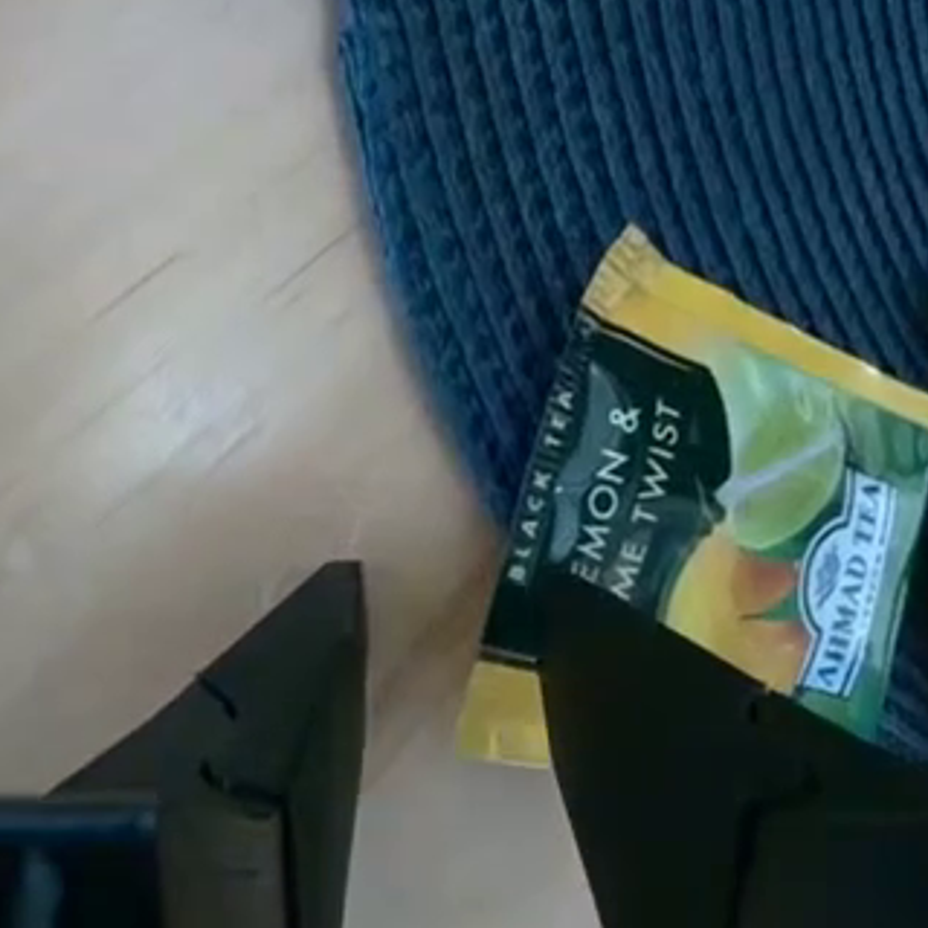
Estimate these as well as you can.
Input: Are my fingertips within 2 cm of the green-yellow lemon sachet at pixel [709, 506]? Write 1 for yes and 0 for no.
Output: 0
